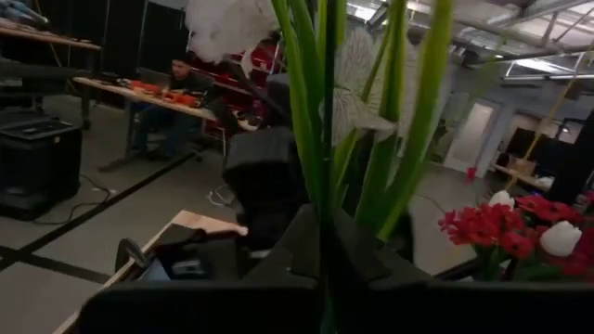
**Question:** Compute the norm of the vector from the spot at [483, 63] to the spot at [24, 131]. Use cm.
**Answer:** 595.3 cm

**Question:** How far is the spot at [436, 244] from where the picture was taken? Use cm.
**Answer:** 319.5 cm

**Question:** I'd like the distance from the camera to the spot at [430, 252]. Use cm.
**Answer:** 296.1 cm

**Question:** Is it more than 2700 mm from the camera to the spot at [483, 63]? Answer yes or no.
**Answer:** yes

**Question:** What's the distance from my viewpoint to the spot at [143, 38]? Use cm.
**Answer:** 369.9 cm

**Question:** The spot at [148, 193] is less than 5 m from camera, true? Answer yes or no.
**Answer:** yes

